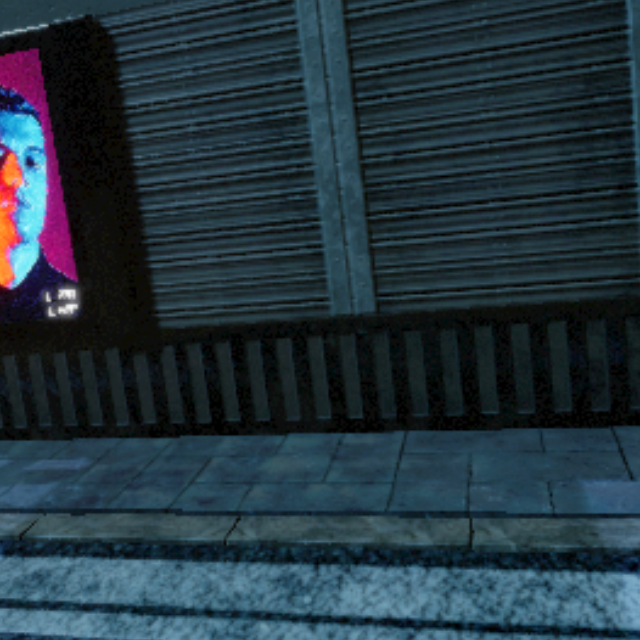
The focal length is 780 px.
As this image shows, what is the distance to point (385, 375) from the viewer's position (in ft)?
17.2

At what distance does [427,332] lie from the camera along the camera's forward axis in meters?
5.12

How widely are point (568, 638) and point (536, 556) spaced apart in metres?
0.65

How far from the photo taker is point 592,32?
4517 millimetres

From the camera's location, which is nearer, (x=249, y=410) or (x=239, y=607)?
(x=239, y=607)

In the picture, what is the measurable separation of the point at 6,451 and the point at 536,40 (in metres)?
4.62

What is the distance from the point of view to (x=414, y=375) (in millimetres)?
5203

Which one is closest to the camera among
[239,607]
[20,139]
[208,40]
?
[239,607]

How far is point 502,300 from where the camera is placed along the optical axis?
4.97 m

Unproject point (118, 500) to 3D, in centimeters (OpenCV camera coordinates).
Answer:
(-124, 108, 468)

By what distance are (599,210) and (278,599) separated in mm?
2896

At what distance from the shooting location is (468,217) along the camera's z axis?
193 inches

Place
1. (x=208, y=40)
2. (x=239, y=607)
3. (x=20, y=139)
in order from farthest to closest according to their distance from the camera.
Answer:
(x=20, y=139) → (x=208, y=40) → (x=239, y=607)

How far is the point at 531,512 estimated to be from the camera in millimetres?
4053

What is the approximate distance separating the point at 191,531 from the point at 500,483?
1707 mm

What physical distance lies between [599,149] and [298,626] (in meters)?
3.15

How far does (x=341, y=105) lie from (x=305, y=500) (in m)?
2.41

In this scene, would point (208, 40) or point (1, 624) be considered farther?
point (208, 40)

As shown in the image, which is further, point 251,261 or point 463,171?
point 251,261

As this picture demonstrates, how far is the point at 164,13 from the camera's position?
4959 millimetres

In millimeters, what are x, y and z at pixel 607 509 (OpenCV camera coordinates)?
(1383, 916, 4007)

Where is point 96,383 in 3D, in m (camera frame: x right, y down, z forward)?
(-1.69, 0.46, 5.70)

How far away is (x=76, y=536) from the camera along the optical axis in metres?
4.32
